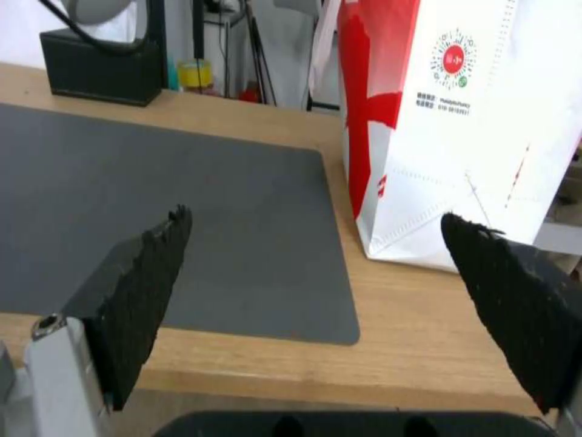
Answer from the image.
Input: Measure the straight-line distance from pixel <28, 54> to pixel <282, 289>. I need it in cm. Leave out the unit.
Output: 87.2
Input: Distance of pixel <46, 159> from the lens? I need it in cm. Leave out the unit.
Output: 46.1
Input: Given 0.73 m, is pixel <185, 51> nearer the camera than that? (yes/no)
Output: no
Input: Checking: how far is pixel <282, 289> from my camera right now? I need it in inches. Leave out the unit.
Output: 13.8
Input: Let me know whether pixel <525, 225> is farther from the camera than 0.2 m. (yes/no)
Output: yes
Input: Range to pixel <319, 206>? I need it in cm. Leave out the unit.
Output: 48.3
